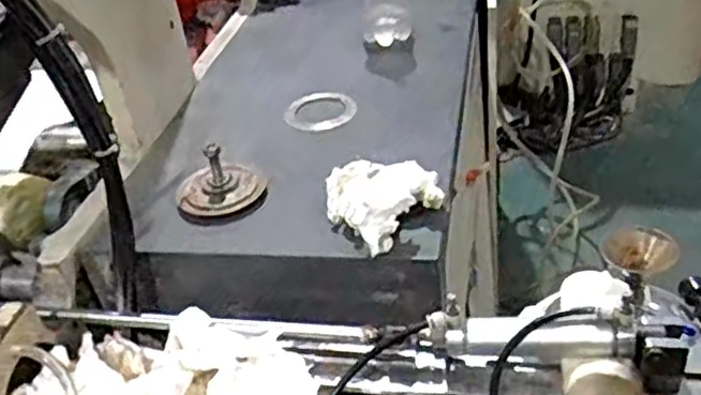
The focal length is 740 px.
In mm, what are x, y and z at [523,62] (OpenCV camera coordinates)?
(596, -464, 2504)

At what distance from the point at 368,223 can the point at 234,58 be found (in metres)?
0.489

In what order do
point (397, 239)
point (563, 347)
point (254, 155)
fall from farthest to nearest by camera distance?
point (254, 155) → point (397, 239) → point (563, 347)

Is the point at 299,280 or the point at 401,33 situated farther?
the point at 401,33

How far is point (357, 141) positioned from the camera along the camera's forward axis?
95.0 cm

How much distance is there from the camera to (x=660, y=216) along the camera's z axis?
2299 mm

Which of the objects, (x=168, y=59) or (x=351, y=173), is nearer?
(x=351, y=173)

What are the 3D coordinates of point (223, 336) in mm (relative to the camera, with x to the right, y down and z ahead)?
(-124, 137, 729)

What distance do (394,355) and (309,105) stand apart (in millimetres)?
413

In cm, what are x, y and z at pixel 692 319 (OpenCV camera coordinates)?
(53.8, 19.2, 113.1)

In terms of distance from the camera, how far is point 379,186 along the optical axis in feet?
2.616

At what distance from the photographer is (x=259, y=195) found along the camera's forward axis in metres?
0.863

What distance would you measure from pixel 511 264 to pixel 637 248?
1.252 metres

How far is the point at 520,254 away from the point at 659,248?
1266mm

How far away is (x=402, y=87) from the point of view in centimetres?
108.5

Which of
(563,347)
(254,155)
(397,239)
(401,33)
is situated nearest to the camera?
(563,347)

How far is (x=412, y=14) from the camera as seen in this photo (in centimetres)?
119.2

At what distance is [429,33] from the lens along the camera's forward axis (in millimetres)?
1201

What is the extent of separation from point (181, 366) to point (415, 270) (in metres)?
0.250

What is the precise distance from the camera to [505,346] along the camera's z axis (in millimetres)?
701

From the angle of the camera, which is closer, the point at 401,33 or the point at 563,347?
the point at 563,347

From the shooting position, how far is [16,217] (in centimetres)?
94.1

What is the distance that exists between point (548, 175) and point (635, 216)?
1.121 ft
